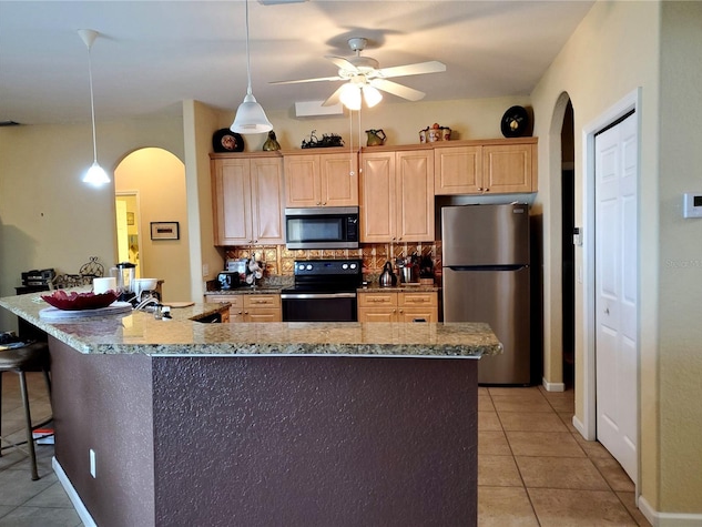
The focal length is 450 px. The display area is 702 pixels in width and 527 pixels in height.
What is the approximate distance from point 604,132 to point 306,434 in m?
2.45

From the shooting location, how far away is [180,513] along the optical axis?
1.59m

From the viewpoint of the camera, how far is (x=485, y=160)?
4370mm

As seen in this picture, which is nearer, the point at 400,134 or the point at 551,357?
the point at 551,357

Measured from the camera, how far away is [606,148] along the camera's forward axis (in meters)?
2.70

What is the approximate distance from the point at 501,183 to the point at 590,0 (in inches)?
73.7

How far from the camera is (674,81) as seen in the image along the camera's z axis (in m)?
1.98

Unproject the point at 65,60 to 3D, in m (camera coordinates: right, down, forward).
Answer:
(-2.11, -1.50, 3.37)

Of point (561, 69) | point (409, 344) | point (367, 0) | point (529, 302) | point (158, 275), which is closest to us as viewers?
point (409, 344)

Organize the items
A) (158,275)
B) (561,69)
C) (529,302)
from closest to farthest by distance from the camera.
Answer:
(561,69), (529,302), (158,275)

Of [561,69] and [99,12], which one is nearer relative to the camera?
[99,12]

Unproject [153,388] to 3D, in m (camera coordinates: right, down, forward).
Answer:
(-0.68, 0.43, 1.58)

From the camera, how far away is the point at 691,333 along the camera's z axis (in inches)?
79.8

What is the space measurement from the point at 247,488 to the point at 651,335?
73.7 inches

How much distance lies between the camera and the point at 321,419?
1.52 metres

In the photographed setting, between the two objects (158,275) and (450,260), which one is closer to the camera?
(450,260)

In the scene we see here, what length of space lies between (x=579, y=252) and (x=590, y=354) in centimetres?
69

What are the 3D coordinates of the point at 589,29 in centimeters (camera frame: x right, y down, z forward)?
(148, -145, 281)

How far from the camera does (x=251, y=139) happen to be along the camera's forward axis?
4.98 m

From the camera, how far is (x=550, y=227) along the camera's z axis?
387cm

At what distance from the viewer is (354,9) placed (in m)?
2.70

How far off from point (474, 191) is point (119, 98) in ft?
11.5

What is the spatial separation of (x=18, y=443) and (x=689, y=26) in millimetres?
4469
